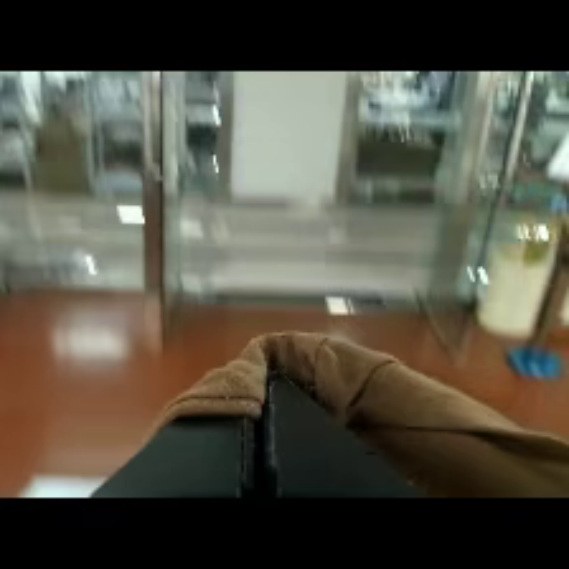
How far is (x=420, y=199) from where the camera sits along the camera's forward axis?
108.9 cm
